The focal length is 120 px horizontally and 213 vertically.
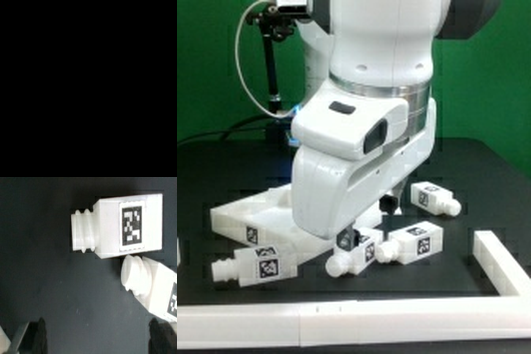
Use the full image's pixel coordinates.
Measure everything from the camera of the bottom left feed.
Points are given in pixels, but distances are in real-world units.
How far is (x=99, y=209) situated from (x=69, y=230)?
1.57 inches

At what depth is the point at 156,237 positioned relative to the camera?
0.399 ft

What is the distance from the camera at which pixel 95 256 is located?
0.472ft

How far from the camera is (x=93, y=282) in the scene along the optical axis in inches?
5.75

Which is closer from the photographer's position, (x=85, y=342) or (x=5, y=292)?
(x=5, y=292)

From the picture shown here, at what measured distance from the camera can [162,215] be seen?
0.154 m

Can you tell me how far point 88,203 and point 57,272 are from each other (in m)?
0.055

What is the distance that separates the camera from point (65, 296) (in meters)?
0.141

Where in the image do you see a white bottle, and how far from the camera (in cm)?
(119, 226), 11.5 cm

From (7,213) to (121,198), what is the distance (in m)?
0.111

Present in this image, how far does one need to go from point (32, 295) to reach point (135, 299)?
0.122m

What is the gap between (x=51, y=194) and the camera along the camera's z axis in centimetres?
13.0

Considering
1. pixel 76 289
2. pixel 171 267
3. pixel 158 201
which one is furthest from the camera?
pixel 171 267

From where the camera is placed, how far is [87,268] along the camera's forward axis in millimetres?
143

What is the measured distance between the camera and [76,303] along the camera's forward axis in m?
0.144

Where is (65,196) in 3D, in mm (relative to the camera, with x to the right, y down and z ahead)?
(-26, -40, 132)

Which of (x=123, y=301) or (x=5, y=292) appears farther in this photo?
(x=123, y=301)

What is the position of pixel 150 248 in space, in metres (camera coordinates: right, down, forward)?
(0.059, -0.008, 0.122)
